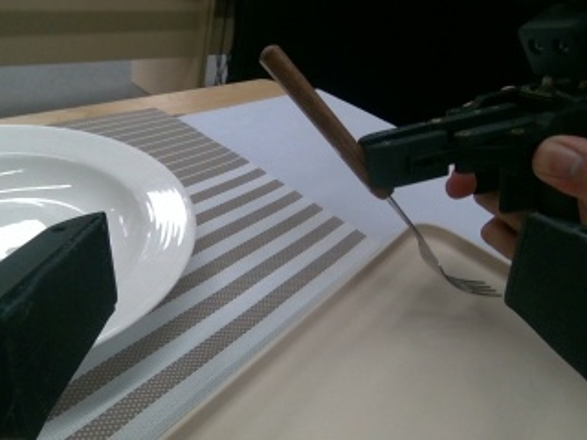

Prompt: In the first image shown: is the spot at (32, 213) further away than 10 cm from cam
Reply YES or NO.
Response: YES

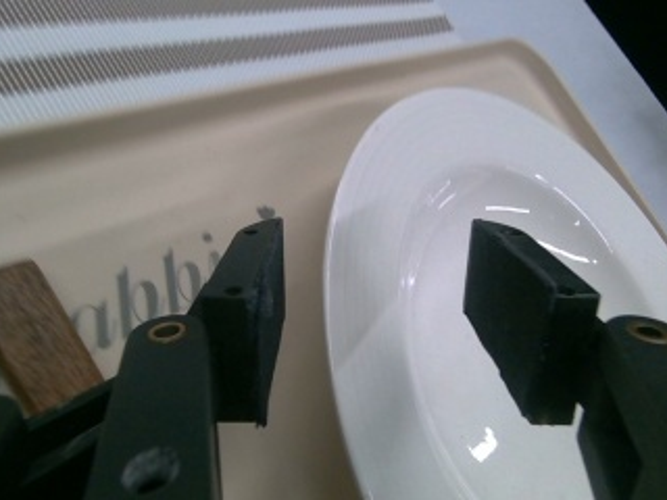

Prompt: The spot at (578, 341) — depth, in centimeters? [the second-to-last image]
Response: around 8.2 cm

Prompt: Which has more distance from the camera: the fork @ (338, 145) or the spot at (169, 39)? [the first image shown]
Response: the spot at (169, 39)

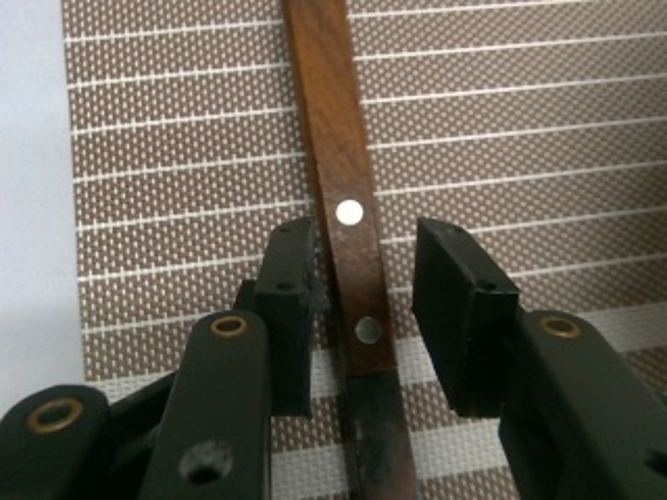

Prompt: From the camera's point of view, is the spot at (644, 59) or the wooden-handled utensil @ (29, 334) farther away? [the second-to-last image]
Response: the spot at (644, 59)

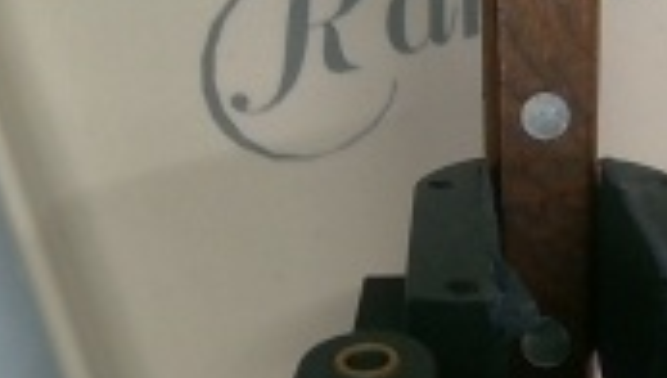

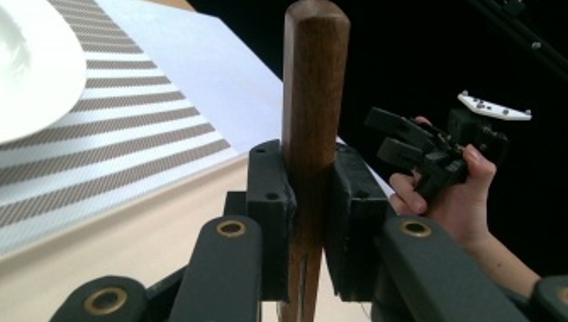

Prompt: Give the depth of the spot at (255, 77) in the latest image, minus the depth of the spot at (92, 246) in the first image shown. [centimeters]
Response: 47.1 cm

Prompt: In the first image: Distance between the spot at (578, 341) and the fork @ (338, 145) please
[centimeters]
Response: around 13.9 cm

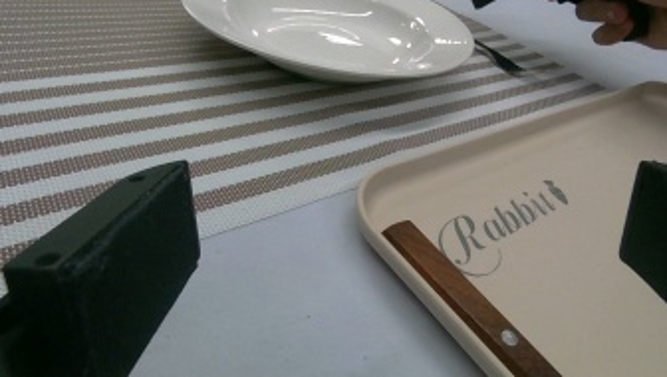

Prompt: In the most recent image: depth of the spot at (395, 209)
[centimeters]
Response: around 20.5 cm

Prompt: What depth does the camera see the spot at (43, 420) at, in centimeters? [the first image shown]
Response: around 6.3 cm

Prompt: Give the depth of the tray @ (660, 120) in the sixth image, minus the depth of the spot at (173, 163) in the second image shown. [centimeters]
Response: 19.4 cm

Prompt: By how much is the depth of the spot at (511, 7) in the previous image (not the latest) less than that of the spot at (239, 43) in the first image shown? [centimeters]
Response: 55.6 cm

